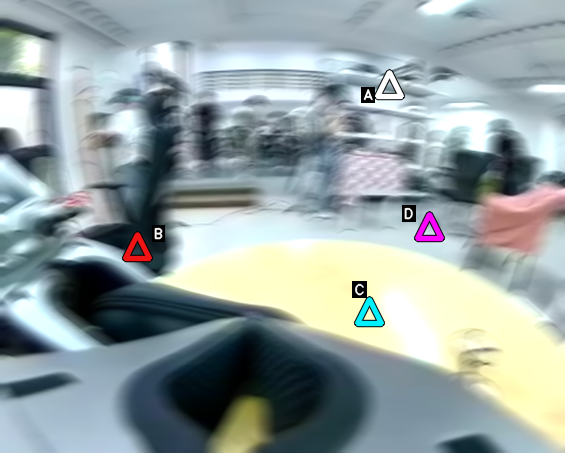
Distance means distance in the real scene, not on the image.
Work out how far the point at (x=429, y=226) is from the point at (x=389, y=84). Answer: 209 cm
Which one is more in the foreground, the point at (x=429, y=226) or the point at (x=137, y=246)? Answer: The point at (x=137, y=246)
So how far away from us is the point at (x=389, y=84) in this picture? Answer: 252 cm
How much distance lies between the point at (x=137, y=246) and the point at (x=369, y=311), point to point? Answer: 87 cm
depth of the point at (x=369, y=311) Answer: 23 cm
